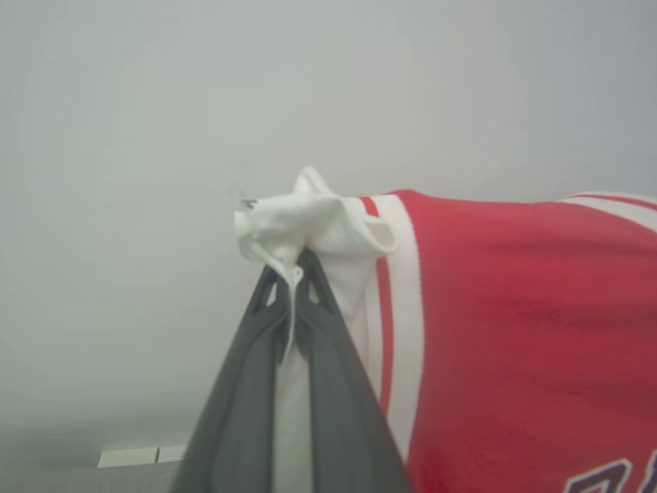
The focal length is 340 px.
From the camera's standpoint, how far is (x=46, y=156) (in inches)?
12.32

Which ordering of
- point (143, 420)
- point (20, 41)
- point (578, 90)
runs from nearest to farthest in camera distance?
point (20, 41)
point (578, 90)
point (143, 420)

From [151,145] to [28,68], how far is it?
0.127 metres

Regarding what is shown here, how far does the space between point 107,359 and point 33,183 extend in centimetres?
24.8

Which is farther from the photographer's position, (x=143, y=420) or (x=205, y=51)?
(x=143, y=420)

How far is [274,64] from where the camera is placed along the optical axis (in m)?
0.304

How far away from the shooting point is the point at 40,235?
1.143ft

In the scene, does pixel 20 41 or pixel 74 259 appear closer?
pixel 20 41

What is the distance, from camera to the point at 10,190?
323 millimetres

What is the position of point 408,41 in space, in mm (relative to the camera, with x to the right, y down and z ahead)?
(76, -193, 310)

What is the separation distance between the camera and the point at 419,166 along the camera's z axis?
367mm

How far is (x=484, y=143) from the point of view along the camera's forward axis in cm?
36.4

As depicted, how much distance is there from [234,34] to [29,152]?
0.788ft

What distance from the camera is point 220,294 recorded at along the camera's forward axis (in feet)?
1.339

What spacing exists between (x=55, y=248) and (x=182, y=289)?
149 millimetres

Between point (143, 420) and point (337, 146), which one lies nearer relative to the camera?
point (337, 146)

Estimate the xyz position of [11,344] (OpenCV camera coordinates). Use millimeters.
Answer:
(-417, 131, 403)

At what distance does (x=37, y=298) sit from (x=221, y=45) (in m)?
0.372

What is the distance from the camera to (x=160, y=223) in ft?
1.177

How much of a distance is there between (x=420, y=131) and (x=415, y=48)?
0.257 ft

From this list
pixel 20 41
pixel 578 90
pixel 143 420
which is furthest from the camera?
pixel 143 420

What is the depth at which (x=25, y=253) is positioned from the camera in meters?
0.356

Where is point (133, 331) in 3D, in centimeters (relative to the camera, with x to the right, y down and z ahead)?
(-25.3, 11.0, 41.9)
